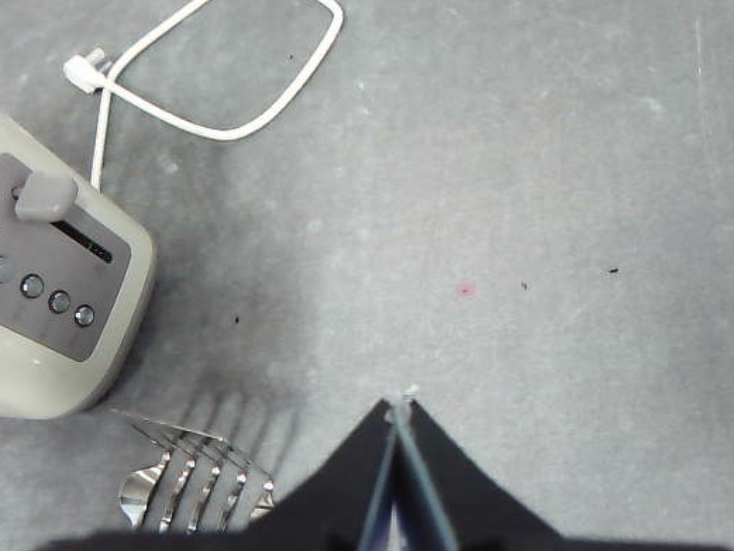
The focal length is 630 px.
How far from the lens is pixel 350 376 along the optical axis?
393 mm

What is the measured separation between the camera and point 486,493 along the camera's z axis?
0.09 m

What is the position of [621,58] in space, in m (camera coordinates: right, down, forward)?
(0.175, -0.149, 0.431)

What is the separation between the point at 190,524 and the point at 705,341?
1.003 feet

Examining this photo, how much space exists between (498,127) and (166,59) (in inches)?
12.79

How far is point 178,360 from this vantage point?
0.44 metres

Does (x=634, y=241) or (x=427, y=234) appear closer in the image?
(x=634, y=241)

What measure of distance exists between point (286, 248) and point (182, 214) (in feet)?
0.33

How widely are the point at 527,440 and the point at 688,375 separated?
0.300 ft

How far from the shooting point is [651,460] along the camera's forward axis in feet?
1.03

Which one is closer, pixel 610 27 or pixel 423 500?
pixel 423 500

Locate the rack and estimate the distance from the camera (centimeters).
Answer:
(193, 475), 39.6 centimeters

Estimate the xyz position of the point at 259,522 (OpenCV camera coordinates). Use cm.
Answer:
(-1.4, 3.2, 8.2)

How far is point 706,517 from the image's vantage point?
0.972 feet

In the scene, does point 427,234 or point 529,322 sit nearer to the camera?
point 529,322

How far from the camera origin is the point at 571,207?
0.39 meters

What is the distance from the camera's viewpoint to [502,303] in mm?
380

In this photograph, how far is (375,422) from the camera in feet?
0.37
